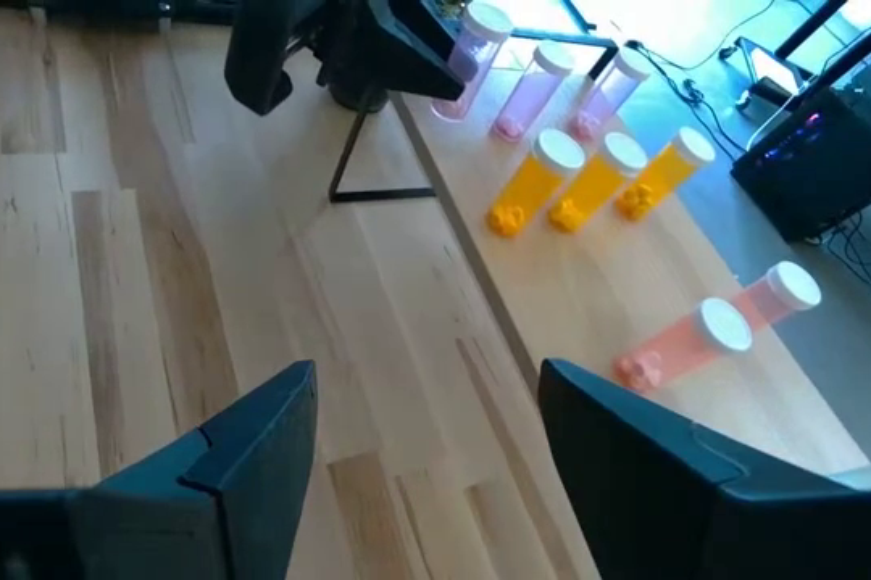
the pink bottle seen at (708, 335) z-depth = 23.2 cm
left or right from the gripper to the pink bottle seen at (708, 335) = right
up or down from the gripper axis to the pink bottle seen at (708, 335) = down
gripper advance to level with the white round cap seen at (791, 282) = 15.6 cm
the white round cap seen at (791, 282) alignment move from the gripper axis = 19.6 cm right, 3.4 cm down
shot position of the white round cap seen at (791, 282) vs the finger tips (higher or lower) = higher
